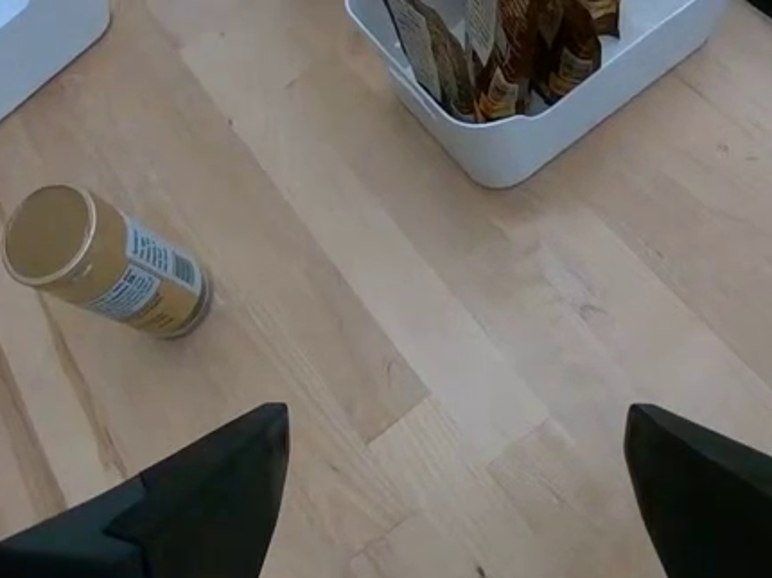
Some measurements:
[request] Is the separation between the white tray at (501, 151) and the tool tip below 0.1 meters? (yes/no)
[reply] no
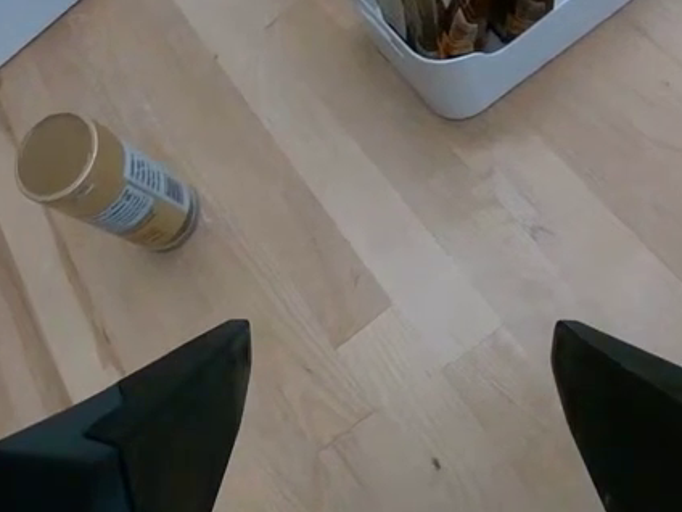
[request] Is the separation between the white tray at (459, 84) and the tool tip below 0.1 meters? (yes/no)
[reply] no
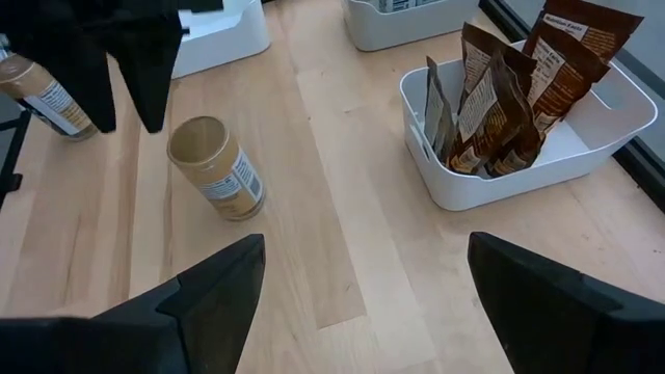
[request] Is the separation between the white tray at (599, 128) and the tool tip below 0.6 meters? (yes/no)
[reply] yes
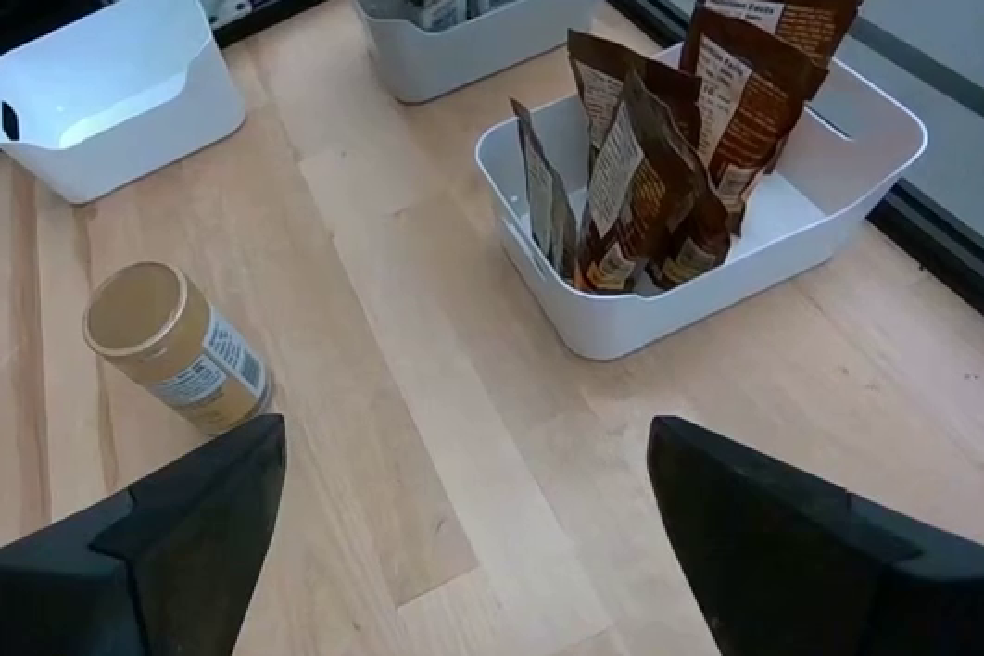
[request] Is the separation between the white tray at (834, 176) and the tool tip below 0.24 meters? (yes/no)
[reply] no
